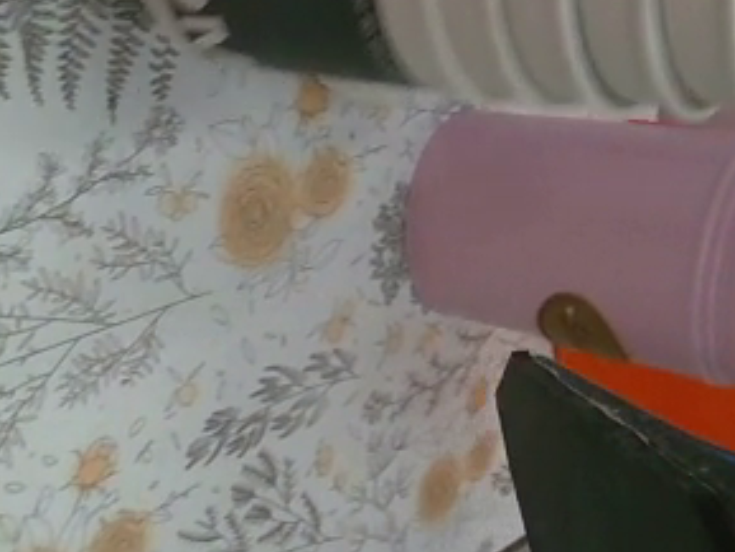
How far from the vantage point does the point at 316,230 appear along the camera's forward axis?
0.43 m

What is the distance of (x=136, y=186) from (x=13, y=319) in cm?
6.5

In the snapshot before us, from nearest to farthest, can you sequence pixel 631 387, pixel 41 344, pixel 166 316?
pixel 41 344
pixel 166 316
pixel 631 387

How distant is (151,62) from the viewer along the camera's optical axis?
1.123 feet

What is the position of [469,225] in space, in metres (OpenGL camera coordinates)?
(0.044, 0.023, -0.461)

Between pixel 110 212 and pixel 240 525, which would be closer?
pixel 110 212

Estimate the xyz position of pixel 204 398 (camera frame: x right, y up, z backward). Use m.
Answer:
(-0.065, -0.049, -0.394)

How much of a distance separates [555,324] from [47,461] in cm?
22.7

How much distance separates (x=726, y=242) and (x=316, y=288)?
162mm

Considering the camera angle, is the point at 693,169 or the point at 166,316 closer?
the point at 166,316

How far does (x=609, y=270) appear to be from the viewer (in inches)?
16.63

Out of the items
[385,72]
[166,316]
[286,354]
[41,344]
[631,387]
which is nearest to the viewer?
[385,72]

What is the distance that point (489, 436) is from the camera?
57.7 centimetres

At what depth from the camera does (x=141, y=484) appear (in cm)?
37.5

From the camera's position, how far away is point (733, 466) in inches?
4.10

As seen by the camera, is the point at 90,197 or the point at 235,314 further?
the point at 235,314

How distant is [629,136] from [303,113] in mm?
140

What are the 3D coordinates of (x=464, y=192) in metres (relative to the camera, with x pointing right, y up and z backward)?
(0.043, 0.038, -0.465)

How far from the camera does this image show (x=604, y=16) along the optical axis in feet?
0.73

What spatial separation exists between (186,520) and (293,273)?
0.11 m

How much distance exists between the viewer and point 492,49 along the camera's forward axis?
241 mm

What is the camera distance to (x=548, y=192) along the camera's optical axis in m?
0.44

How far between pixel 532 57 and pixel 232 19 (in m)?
0.10
